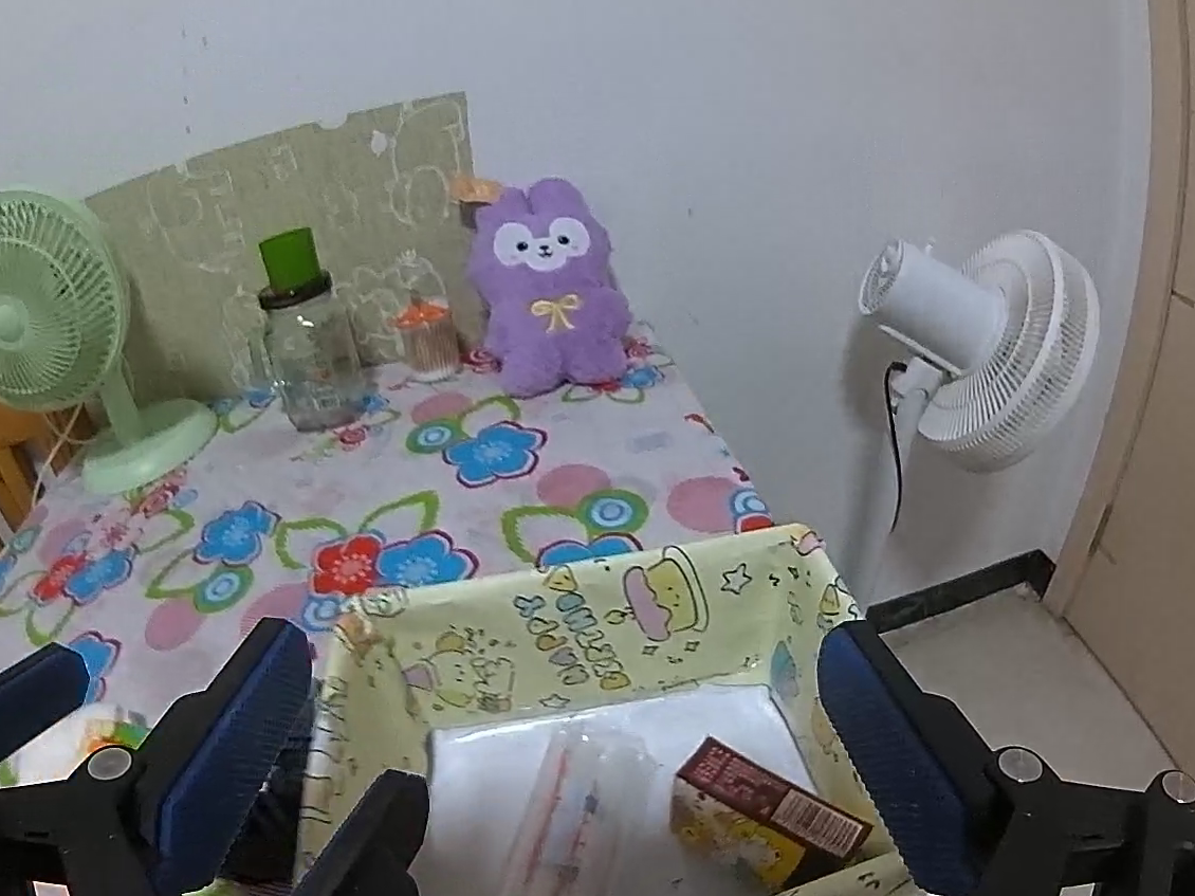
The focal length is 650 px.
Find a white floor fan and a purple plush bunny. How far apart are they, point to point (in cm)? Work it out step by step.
White floor fan: at (999, 333), depth ≈ 57.5 cm
Purple plush bunny: at (541, 252), depth ≈ 59.0 cm
Offset in the image plane ≈ 48.9 cm
Depth offset = 59.0 − 57.5 = 1.5 cm
Straight-line distance = √(offset in the image plane² + depth offset²) = √(48.9² + 1.5²) = 48.9 cm
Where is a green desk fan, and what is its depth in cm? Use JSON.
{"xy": [30, 290], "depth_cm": 39.9}
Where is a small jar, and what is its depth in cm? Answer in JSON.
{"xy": [317, 381], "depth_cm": 57.2}
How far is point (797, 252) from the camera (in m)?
0.72
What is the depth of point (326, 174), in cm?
61.1
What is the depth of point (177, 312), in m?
0.65
